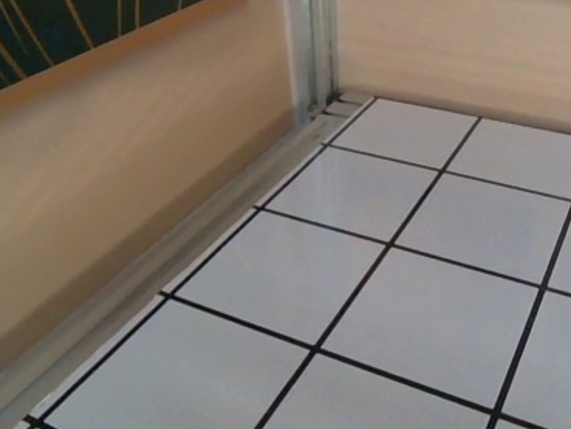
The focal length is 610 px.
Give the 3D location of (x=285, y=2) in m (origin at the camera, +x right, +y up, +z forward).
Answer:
(0.002, 0.190, 0.570)

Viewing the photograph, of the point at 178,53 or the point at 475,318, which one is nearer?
the point at 475,318

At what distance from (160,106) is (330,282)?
0.635ft

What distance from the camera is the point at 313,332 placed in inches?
13.22

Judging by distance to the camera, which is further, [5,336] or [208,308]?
[5,336]

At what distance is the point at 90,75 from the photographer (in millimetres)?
410

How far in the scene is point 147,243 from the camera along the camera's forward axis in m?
0.478

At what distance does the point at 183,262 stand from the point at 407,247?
143mm

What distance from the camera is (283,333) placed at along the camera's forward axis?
33.7 cm

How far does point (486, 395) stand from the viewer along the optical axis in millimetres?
287

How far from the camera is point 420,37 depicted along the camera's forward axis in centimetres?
56.0

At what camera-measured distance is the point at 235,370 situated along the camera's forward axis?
1.045ft

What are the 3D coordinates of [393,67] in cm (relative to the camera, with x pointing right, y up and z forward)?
(10.4, 14.0, 58.9)

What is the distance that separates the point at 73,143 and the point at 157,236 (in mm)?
104

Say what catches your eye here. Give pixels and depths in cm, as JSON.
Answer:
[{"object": "side wall", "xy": [56, 243], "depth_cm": 41.1}]

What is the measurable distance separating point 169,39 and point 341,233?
0.189 meters

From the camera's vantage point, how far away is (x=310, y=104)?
0.621 metres

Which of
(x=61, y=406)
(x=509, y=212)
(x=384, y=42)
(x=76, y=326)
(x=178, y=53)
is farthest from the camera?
(x=384, y=42)
